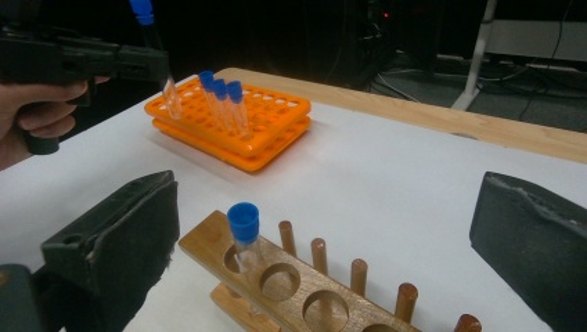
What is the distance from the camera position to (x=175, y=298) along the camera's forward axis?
0.855 ft

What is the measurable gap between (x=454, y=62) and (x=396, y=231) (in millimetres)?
2076

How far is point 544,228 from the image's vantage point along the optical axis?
65mm

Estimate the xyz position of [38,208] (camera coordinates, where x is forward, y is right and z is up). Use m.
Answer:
(0.383, -0.327, -0.055)

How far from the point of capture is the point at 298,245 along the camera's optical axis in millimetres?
286

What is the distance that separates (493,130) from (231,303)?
0.40 meters

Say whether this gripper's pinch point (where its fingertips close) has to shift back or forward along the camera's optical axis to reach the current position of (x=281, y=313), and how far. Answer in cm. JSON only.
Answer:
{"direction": "forward", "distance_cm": 4.0}

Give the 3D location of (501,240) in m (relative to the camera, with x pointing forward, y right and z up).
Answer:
(0.077, 0.054, -0.019)

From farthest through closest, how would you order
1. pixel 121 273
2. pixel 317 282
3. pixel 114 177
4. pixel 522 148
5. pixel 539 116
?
pixel 539 116 > pixel 114 177 > pixel 522 148 > pixel 317 282 > pixel 121 273

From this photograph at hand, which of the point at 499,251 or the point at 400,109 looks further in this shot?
the point at 400,109

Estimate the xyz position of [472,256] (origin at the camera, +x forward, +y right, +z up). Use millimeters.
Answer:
(252, 152, -77)

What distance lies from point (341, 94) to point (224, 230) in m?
0.41

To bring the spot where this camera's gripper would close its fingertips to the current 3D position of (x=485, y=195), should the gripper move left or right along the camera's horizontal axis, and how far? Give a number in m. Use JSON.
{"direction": "right", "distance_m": 0.043}

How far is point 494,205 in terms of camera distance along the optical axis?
7.8 centimetres

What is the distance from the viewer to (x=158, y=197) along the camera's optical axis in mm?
76

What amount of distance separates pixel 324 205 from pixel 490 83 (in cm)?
181.0

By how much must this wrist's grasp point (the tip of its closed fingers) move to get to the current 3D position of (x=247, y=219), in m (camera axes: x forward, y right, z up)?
(0.046, -0.033, -0.022)

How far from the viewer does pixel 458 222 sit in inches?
11.08

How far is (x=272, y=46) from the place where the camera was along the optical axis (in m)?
1.70

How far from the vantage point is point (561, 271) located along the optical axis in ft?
0.20

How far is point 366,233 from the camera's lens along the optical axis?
0.29m

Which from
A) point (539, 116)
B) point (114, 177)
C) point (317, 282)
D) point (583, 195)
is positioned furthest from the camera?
point (539, 116)

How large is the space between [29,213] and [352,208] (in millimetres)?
397

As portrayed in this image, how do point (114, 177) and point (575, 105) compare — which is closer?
point (114, 177)

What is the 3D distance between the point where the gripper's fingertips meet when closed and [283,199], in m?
0.23

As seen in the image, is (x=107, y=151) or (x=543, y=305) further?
(x=107, y=151)

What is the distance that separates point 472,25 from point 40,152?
2213mm
